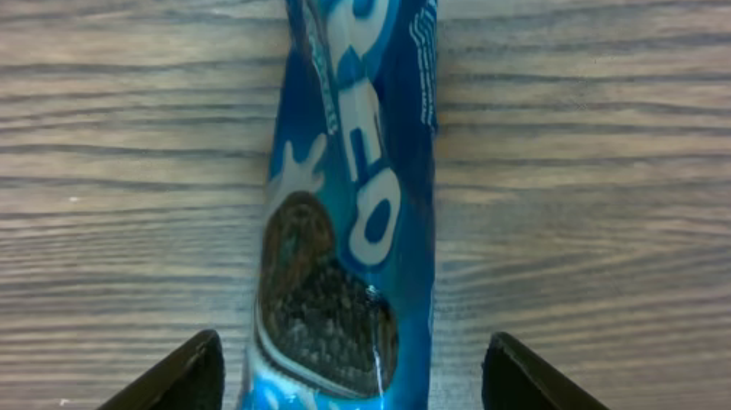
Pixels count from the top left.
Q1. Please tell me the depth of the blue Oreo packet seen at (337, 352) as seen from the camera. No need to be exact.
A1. Roughly 3 inches from the viewpoint.

